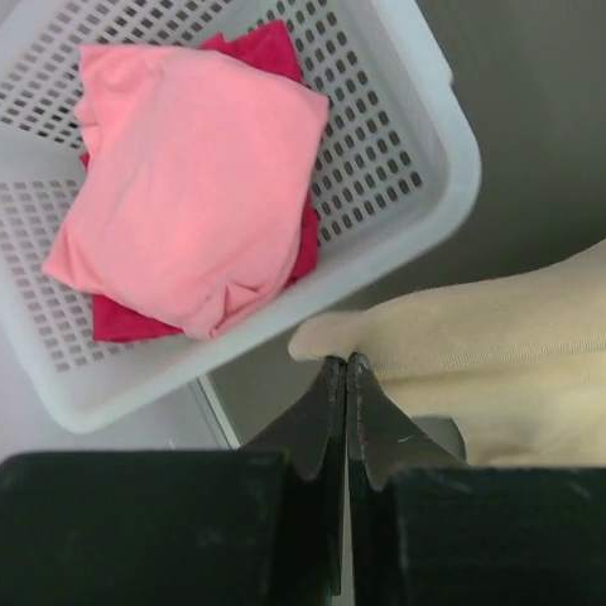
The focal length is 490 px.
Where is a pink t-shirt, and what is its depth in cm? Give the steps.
Pixel: (192, 191)
Edge pixels: (155, 317), (211, 51)
Size in the image = sqrt((211 - 155)^2 + (317 - 51)^2) = 272 px
Actual size: about 19.2 cm
Distance = focal length * actual size / size in the image = 490 * 19.2 / 272 = 34.6 cm
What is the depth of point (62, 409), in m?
0.36
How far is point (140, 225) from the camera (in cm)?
36.4
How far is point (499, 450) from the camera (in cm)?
31.0
